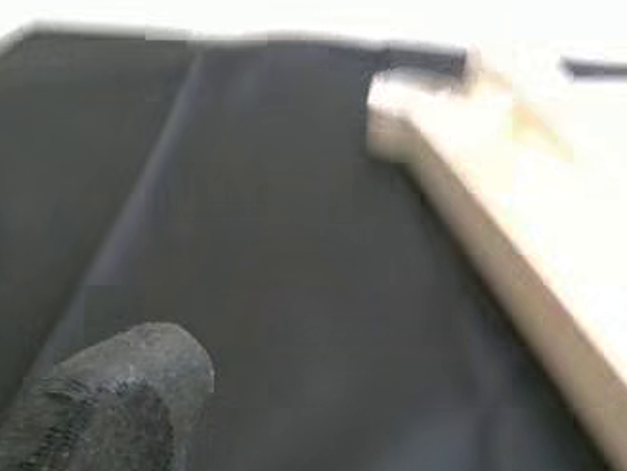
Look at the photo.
Operator: Say whether the point at (148, 395) sits closer to the lens than the point at (266, 301) does.
Robot: Yes
Operator: how far away is the point at (67, 217) from the camera in this shot
Use millimeters. No need to be exact. Don't use digits.
Robot: Four hundred six millimetres
Operator: distance camera the point at (257, 150)
Use millimeters. No need to be exact. Don't use digits.
Robot: Four hundred ninety-three millimetres
Operator: The point at (503, 270) is how far from the camera (millimeters)? No need to be exact. Don't use digits.
Robot: Three hundred thirty-five millimetres
Operator: How far does the point at (442, 353) lie from the point of view of this shot (millimeters)? No need to be exact. Don't use digits.
Robot: Three hundred nineteen millimetres
Operator: Please determine how far apart the point at (257, 150) and the point at (442, 353) are. Use millimeters. No need to be exact. Don't use digits.
Robot: Two hundred twenty-one millimetres
Operator: Between the point at (148, 395) and the point at (266, 301), what's the distance (millimeters)? No need to be exact. Don't use digits.
Robot: Two hundred sixty-eight millimetres
Operator: Distance of the point at (108, 345) from the lens (millimeters)? No need to be exact. Don't use digits.
Robot: Ninety-one millimetres
